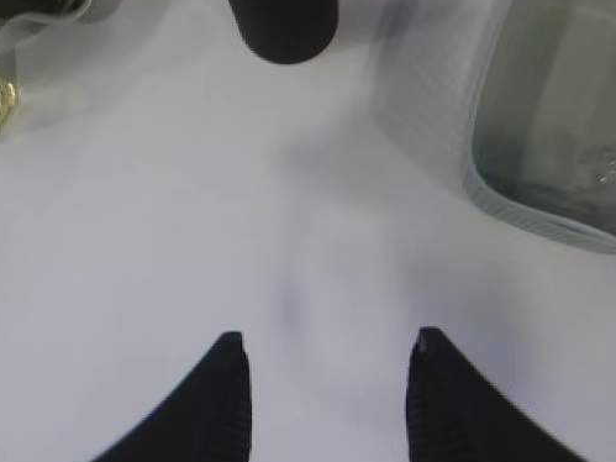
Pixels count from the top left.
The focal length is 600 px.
Prompt: dist the point at (269, 169) to the point at (287, 355) in inches? Reply in plain English.
Response: The distance is about 5.5 in.

Prompt: Distance, the point at (578, 231) to the point at (287, 95) in inches? Reply in plain English.
Response: It comes to 9.4 in.

Prompt: I'm trying to tell which is farther from the camera, the point at (578, 231) or the point at (287, 355). Reply in plain English.
Response: The point at (287, 355), I'd say.

Prompt: Can you tell how far the point at (398, 130) is from the camera in inches? Reply in plain English.
Response: The depth is 18.2 in.

Prompt: Estimate the camera's range to the point at (445, 166). Measure in inches. Reply in plain English.
Response: Approximately 17.9 in.

